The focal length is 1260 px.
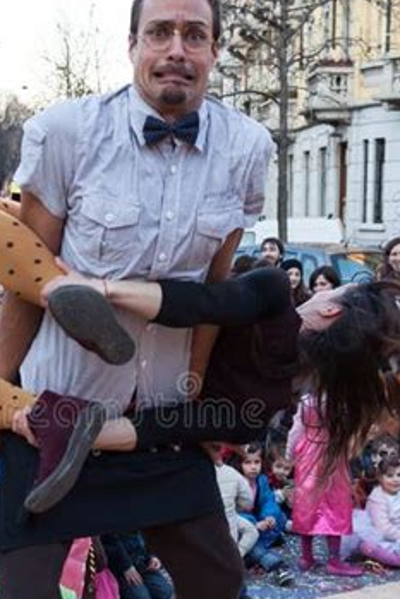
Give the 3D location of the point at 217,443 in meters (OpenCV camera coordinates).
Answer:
(0.05, 0.38, 3.29)

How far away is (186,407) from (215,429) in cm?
10

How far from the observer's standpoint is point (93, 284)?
111 inches

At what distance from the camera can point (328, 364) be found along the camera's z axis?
10.3 ft

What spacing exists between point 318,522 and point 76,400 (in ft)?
16.5

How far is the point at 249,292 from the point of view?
3.02 metres

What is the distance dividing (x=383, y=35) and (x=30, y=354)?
99.1ft

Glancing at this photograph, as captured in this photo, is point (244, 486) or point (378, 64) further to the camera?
point (378, 64)

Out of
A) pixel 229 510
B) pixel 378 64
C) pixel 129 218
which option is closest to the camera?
pixel 129 218

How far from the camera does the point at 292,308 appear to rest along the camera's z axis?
310cm

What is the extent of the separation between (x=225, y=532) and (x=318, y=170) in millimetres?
35734

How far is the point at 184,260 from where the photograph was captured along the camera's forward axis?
3.01m

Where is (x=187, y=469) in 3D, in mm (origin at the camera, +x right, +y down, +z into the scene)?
(-30, 436, 3214)

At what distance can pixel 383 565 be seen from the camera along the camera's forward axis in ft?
25.6

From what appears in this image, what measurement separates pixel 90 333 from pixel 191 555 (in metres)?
0.84

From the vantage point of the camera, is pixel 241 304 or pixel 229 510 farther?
pixel 229 510

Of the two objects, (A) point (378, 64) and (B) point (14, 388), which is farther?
(A) point (378, 64)

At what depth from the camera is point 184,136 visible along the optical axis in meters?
3.00

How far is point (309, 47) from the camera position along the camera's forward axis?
37.0 metres

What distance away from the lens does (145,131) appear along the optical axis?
2.96 metres

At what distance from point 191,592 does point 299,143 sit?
38.8 m

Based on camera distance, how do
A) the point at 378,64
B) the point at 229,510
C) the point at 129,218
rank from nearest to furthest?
the point at 129,218
the point at 229,510
the point at 378,64

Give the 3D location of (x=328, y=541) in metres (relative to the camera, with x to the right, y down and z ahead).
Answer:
(0.81, 1.52, 7.87)
